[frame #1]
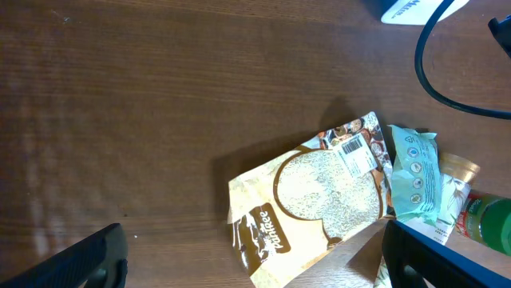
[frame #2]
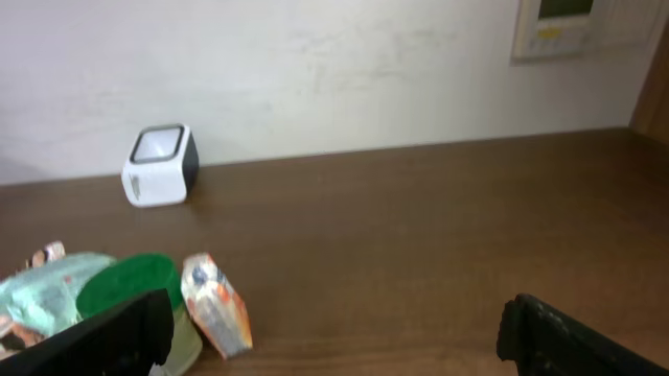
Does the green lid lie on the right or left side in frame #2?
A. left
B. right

A

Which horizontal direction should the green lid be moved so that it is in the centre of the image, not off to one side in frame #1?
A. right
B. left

B

